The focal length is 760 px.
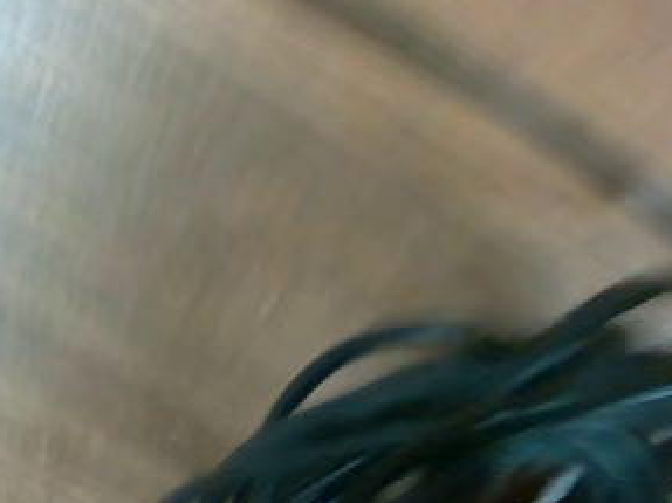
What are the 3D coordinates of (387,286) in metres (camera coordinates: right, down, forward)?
(0.010, 0.007, 0.159)

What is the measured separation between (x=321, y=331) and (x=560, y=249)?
53 millimetres

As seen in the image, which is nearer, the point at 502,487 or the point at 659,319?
the point at 502,487

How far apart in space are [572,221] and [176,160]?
3.26 inches

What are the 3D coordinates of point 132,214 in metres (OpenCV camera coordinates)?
(-0.041, -0.007, 0.149)

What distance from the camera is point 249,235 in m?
0.153

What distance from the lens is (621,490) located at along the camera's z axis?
0.440 ft

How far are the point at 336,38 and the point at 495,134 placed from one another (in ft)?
0.124

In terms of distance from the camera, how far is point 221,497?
155 millimetres

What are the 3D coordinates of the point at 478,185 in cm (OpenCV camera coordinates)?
(2.9, -1.3, 16.1)

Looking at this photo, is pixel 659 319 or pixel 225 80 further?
pixel 659 319

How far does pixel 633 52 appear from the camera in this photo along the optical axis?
6.46 inches

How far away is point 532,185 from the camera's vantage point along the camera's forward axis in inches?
6.42

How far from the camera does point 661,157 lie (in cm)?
16.7

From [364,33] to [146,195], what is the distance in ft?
0.176

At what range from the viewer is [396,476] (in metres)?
0.138

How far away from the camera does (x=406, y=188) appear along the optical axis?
0.158 metres

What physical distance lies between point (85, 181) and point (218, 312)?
3.7cm

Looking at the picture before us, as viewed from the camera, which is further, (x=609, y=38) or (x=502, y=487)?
(x=609, y=38)

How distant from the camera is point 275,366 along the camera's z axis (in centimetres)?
15.7
